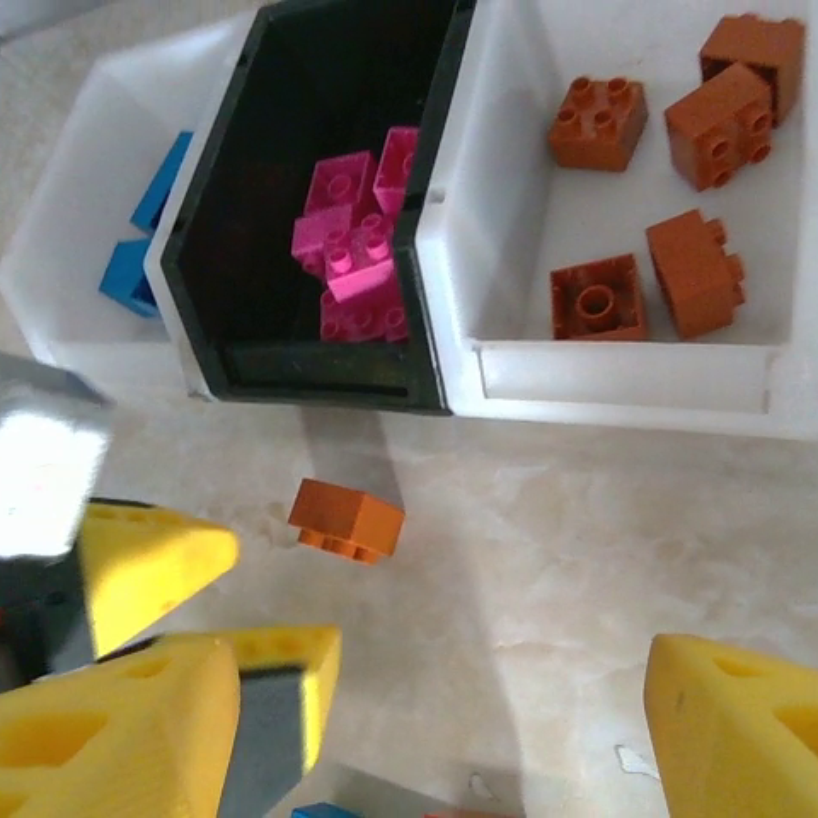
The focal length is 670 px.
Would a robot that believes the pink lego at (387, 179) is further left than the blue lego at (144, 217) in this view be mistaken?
Yes.
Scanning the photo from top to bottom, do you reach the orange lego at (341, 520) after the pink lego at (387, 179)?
Yes.
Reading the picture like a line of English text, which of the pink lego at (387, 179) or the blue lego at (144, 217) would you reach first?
The blue lego.
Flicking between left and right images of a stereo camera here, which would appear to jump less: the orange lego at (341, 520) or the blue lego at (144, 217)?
The blue lego.
